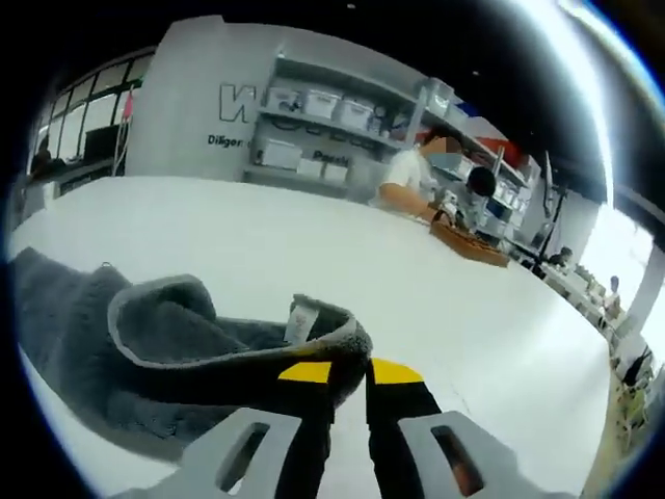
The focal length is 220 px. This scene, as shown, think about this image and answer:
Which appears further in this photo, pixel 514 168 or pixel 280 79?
pixel 514 168

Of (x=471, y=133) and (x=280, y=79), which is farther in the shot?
(x=471, y=133)

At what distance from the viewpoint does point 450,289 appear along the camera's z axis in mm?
427

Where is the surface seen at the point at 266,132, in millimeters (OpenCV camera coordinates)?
(-874, -1431, 2081)

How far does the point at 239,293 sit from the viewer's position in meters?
0.247

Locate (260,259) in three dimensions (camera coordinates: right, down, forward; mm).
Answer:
(-133, 0, 333)

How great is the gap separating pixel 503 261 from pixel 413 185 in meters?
0.615

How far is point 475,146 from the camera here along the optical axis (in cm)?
228.7

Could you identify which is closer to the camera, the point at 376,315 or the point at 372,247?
the point at 376,315

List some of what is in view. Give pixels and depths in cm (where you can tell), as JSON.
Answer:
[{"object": "grey towel", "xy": [156, 343]}, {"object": "white table", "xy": [312, 239], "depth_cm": 46.5}, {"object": "white label", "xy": [299, 318]}, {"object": "distant bench", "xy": [473, 244], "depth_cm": 76.5}]

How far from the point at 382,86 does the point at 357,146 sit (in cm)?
89.3

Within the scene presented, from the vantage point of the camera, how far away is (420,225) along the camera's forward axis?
3.239ft

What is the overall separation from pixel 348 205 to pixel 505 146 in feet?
14.243

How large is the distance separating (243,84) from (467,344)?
9.361 ft

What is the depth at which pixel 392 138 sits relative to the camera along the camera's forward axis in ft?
8.097

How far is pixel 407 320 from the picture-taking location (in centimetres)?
29.3

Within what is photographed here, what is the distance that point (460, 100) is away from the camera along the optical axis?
2.432 m

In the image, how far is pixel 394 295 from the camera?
0.347 meters
